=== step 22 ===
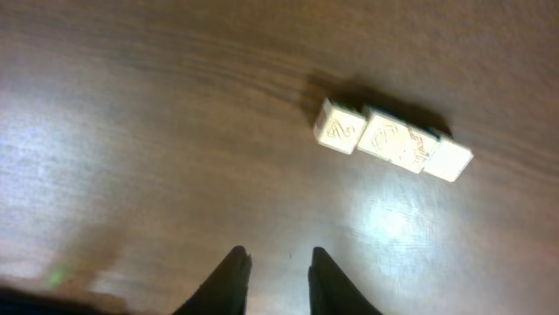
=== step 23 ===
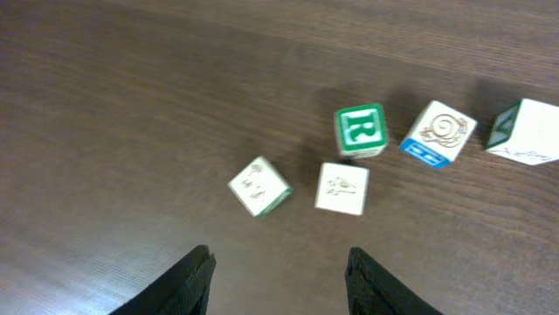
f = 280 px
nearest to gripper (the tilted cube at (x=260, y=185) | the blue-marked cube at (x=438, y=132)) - the tilted cube
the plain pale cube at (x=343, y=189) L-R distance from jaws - right: 4.3 centimetres
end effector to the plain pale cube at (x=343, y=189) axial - 8.8 centimetres
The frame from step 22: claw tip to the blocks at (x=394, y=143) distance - 16.2 centimetres
